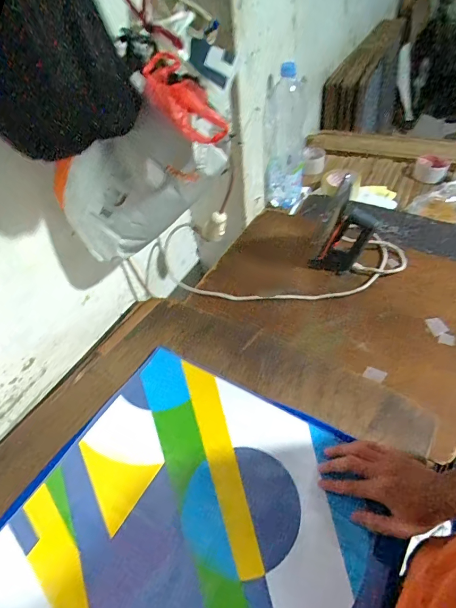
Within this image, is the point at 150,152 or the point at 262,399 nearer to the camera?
the point at 150,152

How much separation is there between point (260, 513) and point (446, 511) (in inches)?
9.47

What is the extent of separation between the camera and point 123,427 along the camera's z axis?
2.127 feet

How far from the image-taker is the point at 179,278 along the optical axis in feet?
3.806

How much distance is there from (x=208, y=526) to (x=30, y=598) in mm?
246

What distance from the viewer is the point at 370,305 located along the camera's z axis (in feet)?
2.539

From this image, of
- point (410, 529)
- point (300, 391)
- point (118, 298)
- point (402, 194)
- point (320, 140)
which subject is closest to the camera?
point (410, 529)

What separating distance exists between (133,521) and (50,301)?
0.413 m

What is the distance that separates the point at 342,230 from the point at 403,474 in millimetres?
510

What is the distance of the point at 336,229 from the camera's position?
83.2 centimetres

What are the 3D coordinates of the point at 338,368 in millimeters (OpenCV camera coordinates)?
(205, 120, 699)

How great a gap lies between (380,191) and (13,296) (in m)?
0.943

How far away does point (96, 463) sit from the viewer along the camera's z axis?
61.3cm

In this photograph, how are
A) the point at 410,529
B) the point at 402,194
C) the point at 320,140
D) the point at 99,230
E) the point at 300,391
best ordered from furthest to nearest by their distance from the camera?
1. the point at 320,140
2. the point at 402,194
3. the point at 300,391
4. the point at 99,230
5. the point at 410,529

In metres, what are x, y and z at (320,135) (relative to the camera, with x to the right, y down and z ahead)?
(0.313, -0.571, 1.279)

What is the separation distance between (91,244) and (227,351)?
1.056 feet

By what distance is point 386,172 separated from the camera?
1.177m

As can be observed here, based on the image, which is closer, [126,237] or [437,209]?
[126,237]

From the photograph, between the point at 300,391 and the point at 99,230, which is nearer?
the point at 99,230

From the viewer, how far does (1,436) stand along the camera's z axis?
0.706 metres

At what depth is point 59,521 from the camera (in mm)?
561

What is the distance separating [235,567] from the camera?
0.497m

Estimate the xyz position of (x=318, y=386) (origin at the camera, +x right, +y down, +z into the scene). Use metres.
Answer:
(0.162, 0.148, 0.674)
